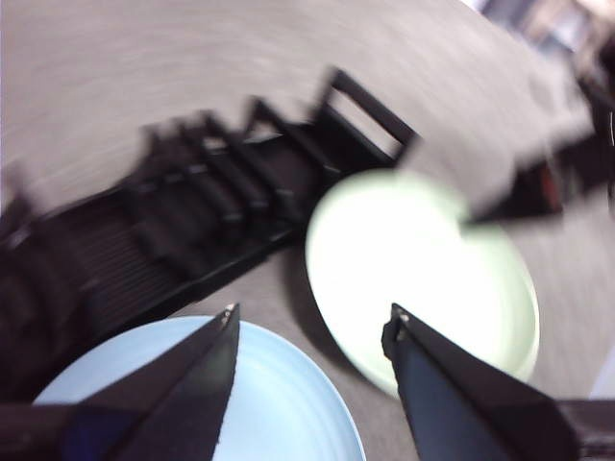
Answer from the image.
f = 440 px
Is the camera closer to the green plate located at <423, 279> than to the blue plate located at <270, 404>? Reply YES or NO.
NO.
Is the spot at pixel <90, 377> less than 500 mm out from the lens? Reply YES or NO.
YES.
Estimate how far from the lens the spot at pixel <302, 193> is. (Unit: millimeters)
370 mm.
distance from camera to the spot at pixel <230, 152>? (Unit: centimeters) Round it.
34 cm.
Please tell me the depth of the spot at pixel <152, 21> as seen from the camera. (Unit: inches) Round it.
22 in.
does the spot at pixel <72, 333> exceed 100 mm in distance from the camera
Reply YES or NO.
YES.
